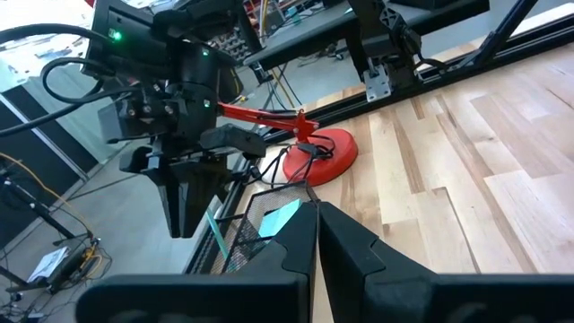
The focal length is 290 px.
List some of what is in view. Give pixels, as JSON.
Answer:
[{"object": "organizer", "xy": [235, 235]}]

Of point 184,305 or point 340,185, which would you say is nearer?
point 184,305

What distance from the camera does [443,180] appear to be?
0.387 meters

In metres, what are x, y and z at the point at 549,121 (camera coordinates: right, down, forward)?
(0.346, -0.057, 0.383)

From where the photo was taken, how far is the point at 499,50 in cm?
54.3

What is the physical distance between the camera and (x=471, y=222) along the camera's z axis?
32.1cm

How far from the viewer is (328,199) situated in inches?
18.28

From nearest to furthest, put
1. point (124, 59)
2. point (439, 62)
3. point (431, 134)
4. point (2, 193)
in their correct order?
point (124, 59) < point (431, 134) < point (439, 62) < point (2, 193)

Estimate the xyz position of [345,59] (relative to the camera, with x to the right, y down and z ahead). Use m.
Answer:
(0.726, -1.355, 3.753)

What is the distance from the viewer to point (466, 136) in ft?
1.416

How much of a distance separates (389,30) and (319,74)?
10.962ft

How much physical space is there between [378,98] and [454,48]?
237 mm

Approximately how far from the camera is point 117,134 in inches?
9.98

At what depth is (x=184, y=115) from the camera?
29.0 centimetres

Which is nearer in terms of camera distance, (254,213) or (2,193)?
(254,213)

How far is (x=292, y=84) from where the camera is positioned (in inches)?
153.89

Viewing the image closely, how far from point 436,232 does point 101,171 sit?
5.611 m

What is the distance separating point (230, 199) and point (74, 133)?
532.8 centimetres
